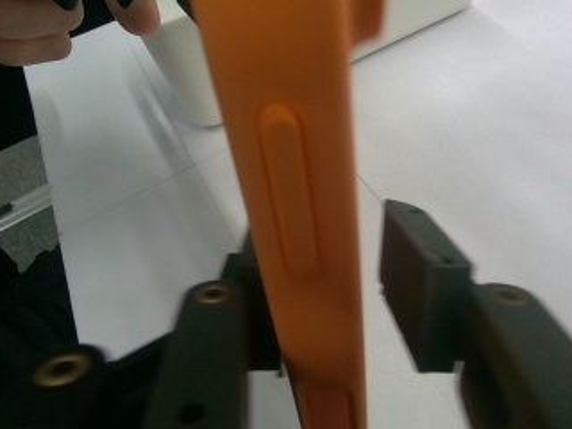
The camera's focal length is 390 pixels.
Operator: I want to know how far point (63,140) is from point (531,193). [inches] A rough figure will do.
Robot: About 14 inches, straight-line.
Operator: Estimate the distance from the camera to point (172,260). [inches] A rough figure will do.
Robot: 10 inches, roughly.
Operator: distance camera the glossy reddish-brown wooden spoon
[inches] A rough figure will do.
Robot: This photo doesn't show any glossy reddish-brown wooden spoon.
Operator: Quick one: how much further out is point (447,77) than the orange phone case at (297,179)? [inches] A rough figure will do.
Robot: About 9 inches further away.
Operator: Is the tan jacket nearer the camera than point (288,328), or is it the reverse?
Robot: I can't tell, because I don't see any tan jacket.
